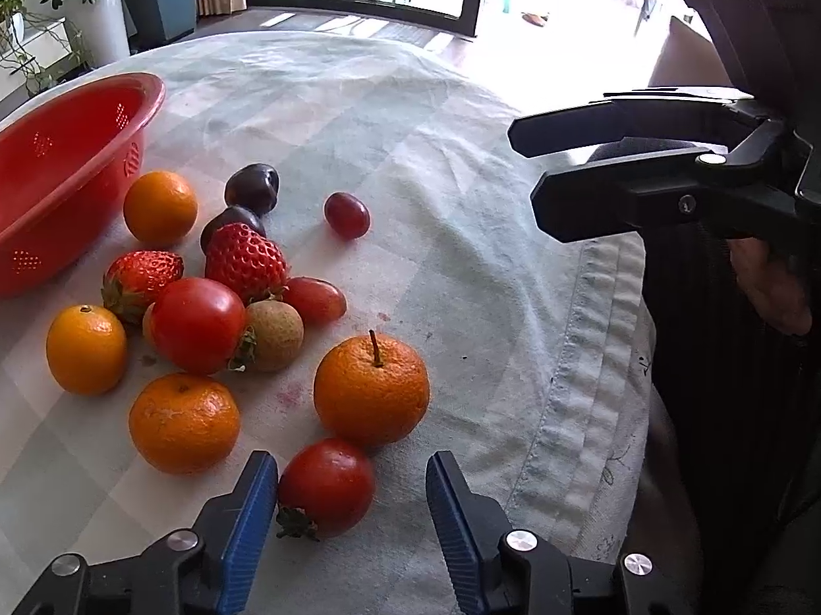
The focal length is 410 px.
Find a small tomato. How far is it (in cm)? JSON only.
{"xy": [327, 488], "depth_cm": 11.4}
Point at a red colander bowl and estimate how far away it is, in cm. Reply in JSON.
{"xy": [34, 195], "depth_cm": 21.5}
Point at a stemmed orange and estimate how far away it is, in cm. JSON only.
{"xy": [371, 390], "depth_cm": 12.5}
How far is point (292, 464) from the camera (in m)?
0.123
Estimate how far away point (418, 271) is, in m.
0.184
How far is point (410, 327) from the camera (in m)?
0.170
